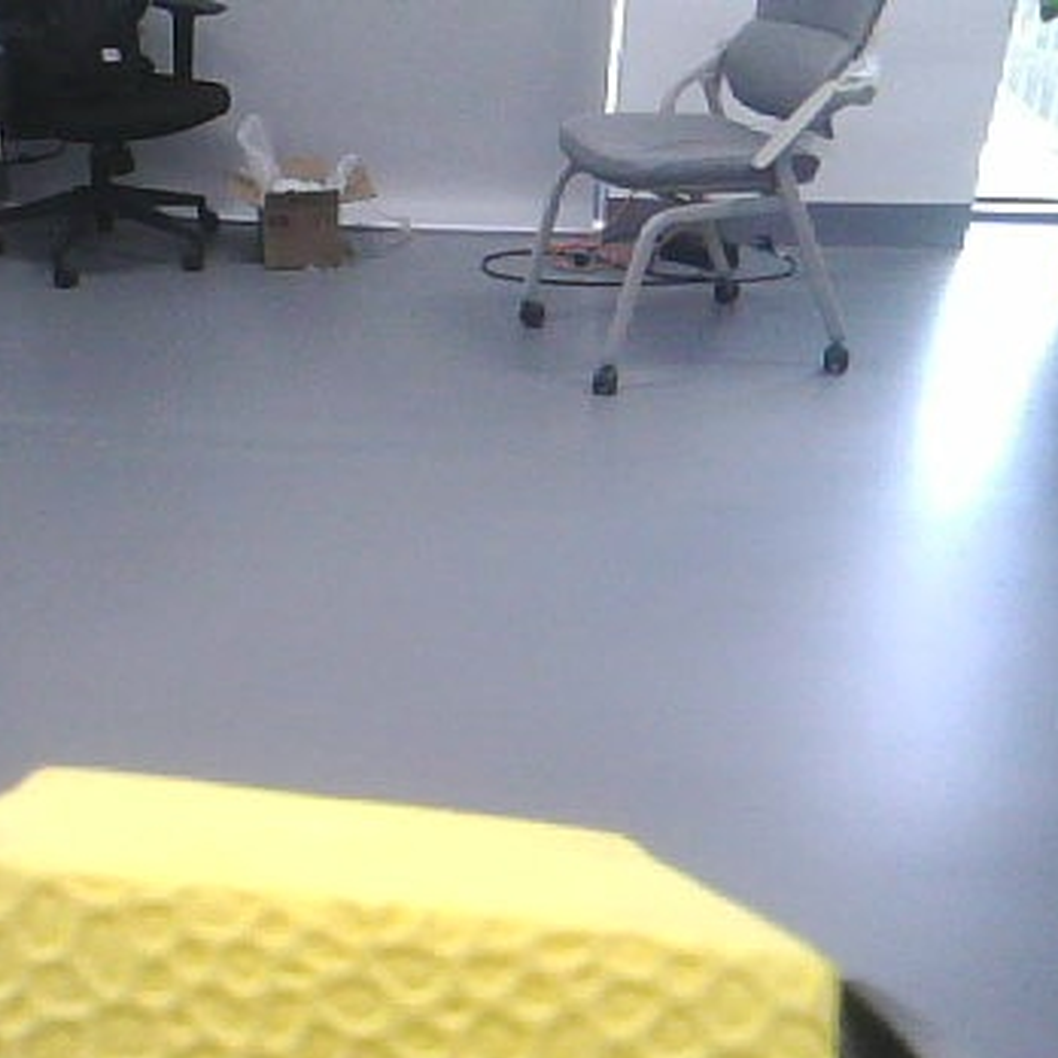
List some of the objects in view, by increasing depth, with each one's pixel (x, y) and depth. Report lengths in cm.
gray office chair: [740, 135], 311.3 cm
cardboard box: [299, 214], 375.3 cm

